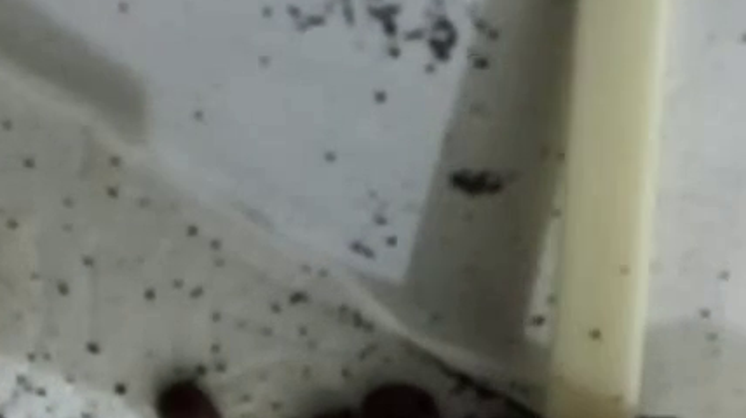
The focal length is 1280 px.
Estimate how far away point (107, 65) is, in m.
0.154
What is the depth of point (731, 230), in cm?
16.5
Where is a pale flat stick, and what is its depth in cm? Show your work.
Location: (614, 133)
Endpoints: (557, 204), (654, 212)
Size in pixels = √((654 − 557)² + (212 − 204)²) = 97 px
True size ≈ 1.2 cm
Depth = focal length × true size / size in pixels = 1280 × 1.2 / 97 = 15.8 cm
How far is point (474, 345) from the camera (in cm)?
17.0
